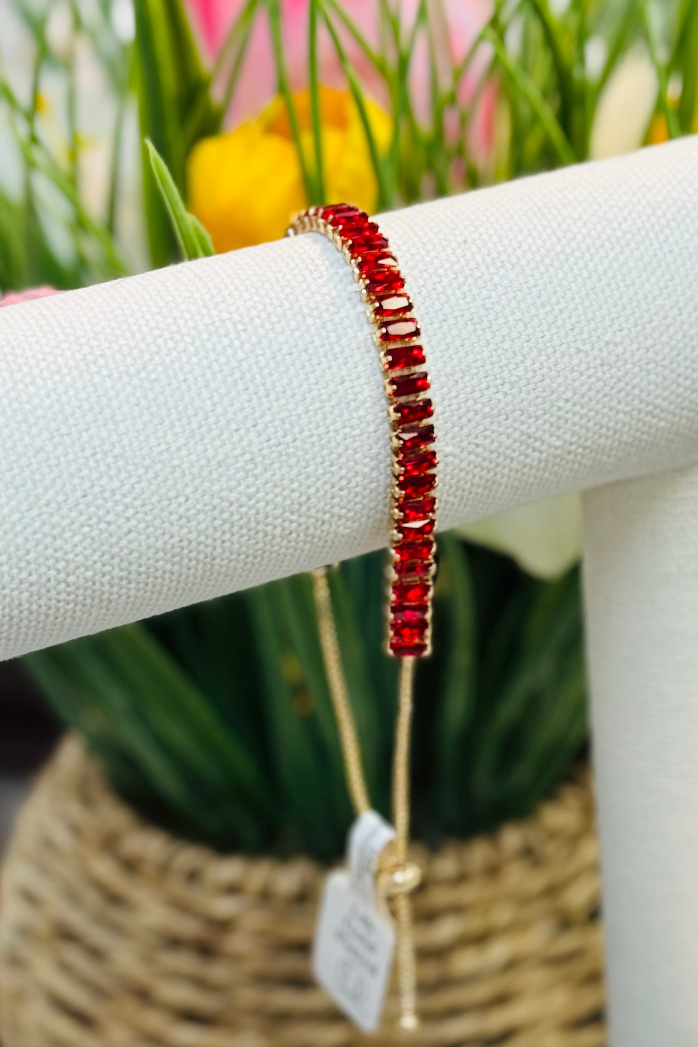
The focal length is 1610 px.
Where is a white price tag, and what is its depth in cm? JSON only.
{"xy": [357, 928], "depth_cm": 23.7}
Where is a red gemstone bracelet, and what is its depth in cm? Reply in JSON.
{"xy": [402, 417], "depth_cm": 17.8}
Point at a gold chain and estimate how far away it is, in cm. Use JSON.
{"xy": [354, 772], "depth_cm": 23.9}
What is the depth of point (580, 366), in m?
0.18
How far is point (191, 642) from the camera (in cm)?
27.2
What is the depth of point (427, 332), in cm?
18.0
